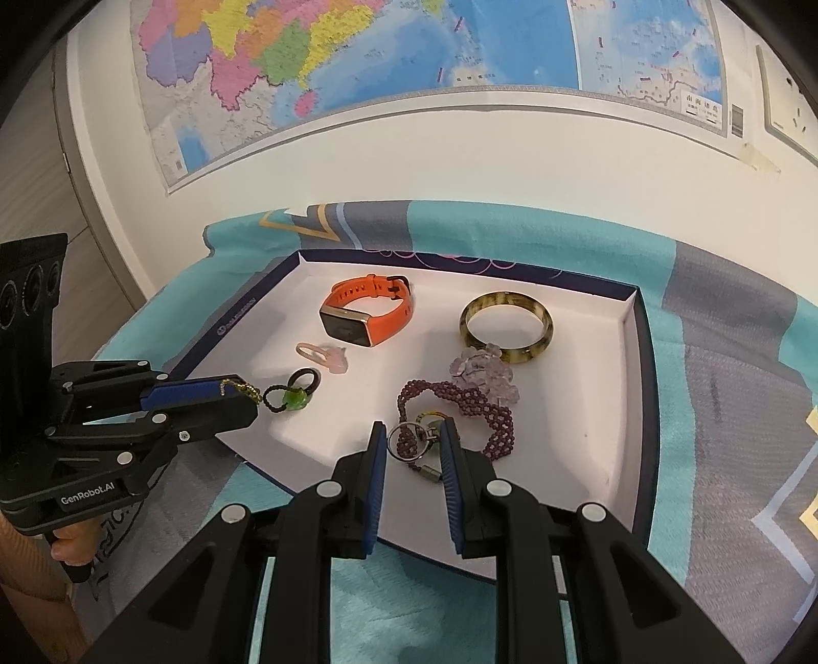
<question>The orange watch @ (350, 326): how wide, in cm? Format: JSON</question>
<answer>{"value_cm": 6.4}</answer>
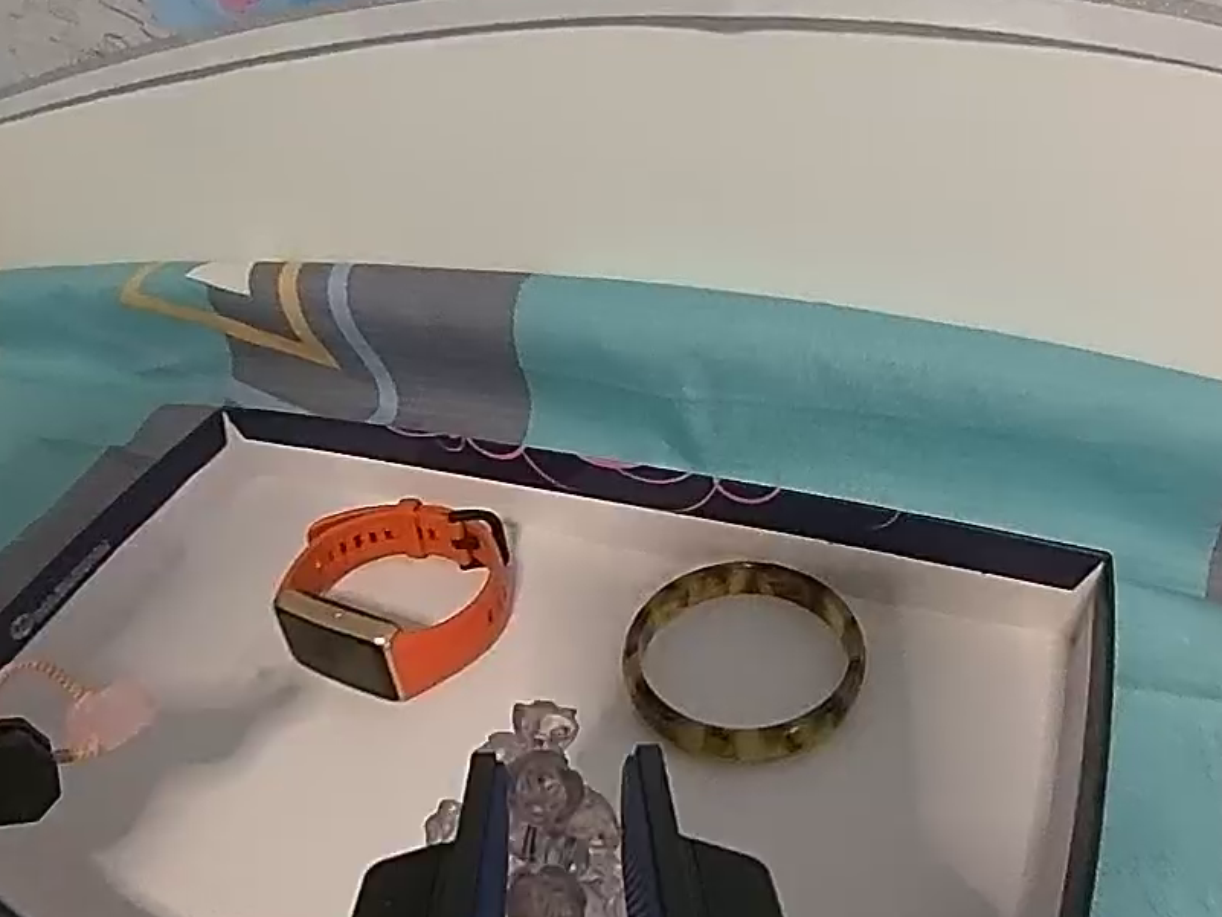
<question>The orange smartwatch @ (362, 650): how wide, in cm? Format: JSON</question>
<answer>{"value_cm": 6.5}</answer>
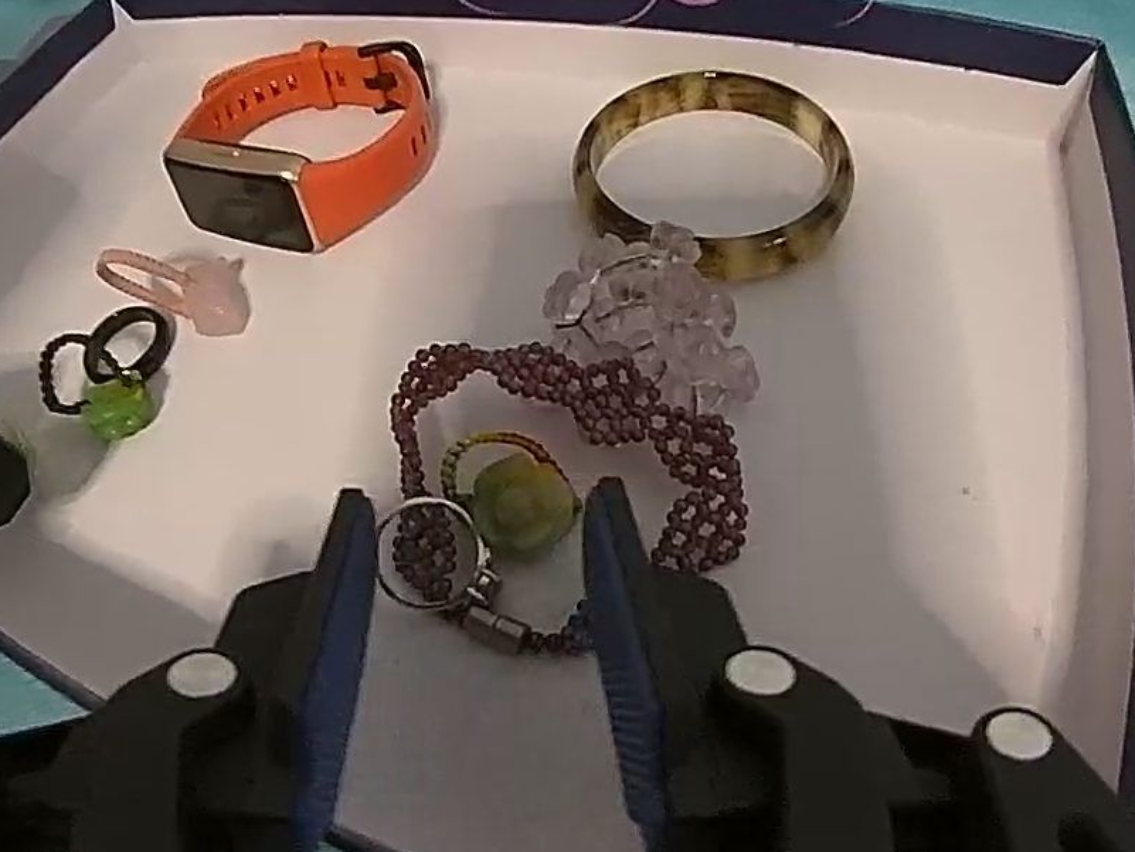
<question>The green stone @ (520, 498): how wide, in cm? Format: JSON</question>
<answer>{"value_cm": 1.6}</answer>
